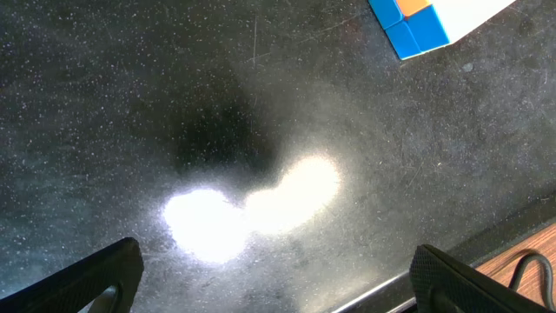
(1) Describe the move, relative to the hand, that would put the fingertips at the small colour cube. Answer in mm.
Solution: right by 87; up by 65; forward by 116
